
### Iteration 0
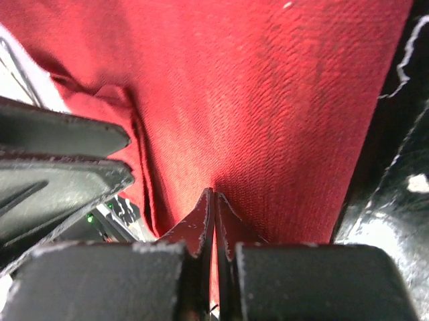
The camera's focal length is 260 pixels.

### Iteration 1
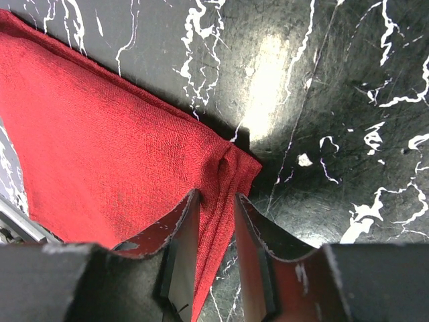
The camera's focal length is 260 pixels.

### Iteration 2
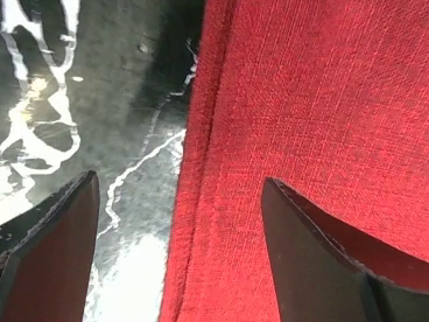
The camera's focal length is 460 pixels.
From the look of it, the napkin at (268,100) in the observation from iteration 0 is 0.097 m from the camera.
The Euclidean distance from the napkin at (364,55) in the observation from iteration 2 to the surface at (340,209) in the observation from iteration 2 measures 0.060 m.
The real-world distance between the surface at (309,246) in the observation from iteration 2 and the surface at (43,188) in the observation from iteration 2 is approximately 0.120 m.
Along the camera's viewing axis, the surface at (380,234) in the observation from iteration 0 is 0.096 m out.
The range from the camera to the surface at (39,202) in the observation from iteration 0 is 0.111 m.
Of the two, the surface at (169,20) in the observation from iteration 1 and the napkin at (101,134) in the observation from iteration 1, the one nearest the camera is the surface at (169,20) in the observation from iteration 1.
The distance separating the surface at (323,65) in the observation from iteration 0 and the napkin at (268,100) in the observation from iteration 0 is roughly 0.023 m.
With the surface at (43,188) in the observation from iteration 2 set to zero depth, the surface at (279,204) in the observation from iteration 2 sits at -0.053 m.
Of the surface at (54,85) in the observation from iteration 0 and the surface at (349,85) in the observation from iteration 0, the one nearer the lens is the surface at (349,85) in the observation from iteration 0.
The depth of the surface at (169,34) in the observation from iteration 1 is 0.135 m.
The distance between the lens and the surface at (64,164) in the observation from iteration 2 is 0.174 m.
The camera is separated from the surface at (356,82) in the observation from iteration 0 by 0.076 m.
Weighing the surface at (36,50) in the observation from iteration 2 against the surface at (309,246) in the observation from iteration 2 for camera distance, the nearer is the surface at (309,246) in the observation from iteration 2.
